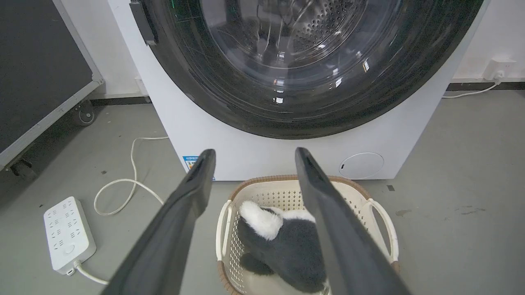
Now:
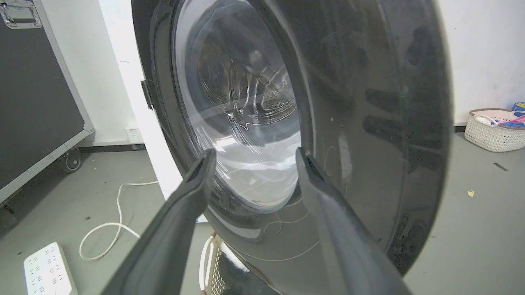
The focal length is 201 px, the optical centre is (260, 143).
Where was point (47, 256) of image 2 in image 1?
[65, 210]
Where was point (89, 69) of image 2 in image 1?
[88, 10]
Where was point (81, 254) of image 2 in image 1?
[96, 209]
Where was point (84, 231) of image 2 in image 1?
[100, 186]
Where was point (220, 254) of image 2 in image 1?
[239, 217]
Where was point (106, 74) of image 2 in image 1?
[107, 15]
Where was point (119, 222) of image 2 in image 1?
[133, 178]
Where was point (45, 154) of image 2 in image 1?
[54, 106]
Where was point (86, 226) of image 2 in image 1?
[102, 180]
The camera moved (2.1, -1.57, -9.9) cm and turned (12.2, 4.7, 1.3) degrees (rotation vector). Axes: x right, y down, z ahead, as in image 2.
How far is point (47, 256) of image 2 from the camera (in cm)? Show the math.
Match in image 1: (65, 210)
Lens distortion: too large to triangulate
Estimated depth ≈ 58.1 cm
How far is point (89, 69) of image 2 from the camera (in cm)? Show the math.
Match in image 1: (88, 10)
Lens distortion: too large to triangulate
Estimated depth ≈ 94.5 cm
